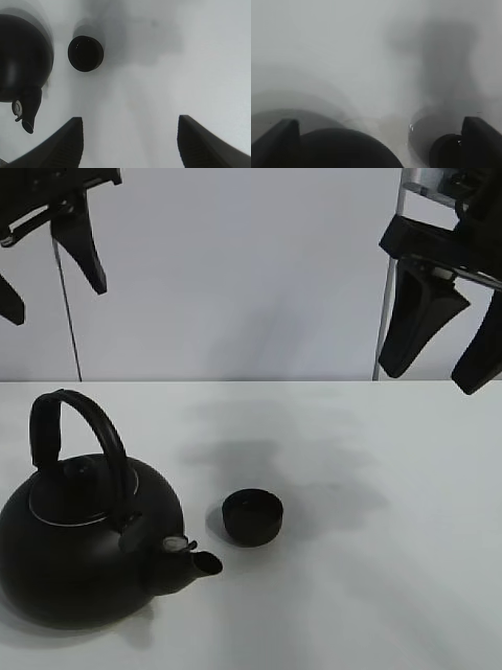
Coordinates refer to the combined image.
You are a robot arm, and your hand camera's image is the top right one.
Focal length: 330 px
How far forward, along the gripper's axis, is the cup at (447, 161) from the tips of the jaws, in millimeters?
190 millimeters

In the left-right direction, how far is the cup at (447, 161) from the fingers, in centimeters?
Right: 7.6 centimeters

